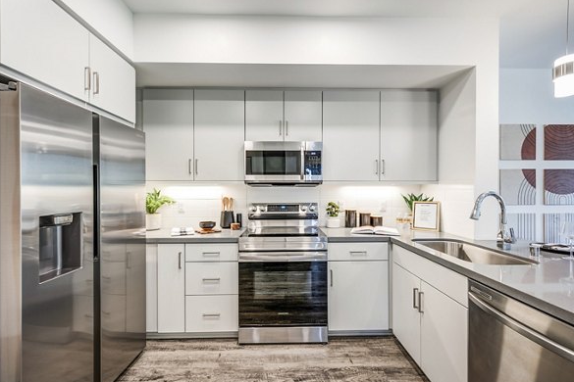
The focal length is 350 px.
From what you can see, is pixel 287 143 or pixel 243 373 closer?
pixel 243 373

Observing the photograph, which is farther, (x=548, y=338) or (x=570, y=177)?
(x=570, y=177)

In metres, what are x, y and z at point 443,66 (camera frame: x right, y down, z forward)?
(1.20, -0.95, 2.65)

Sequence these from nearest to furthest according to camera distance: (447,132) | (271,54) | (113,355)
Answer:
(113,355)
(271,54)
(447,132)

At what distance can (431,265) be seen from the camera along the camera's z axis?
2.13 meters

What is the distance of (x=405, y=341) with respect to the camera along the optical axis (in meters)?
2.55

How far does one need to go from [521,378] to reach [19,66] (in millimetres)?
2364

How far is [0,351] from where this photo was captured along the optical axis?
4.42ft

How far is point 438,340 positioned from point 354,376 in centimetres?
65

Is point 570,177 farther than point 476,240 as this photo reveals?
Yes

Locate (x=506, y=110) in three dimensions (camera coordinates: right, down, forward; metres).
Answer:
(2.24, -0.83, 3.54)

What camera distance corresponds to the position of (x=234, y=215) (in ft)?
11.2

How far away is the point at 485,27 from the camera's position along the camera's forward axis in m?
2.64

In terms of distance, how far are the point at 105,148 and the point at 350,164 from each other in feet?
6.69

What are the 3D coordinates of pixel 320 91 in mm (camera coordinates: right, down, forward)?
(306, -913, 3183)

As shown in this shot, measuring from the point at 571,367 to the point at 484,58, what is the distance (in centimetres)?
230

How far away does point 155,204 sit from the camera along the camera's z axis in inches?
129

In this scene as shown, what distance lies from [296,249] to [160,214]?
1.43 m

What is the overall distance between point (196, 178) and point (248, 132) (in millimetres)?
631

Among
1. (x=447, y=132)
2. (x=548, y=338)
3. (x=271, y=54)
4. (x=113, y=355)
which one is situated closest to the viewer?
(x=548, y=338)

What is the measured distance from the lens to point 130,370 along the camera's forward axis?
7.96 ft

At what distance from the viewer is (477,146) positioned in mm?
2647

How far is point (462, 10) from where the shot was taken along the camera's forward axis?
2512 millimetres
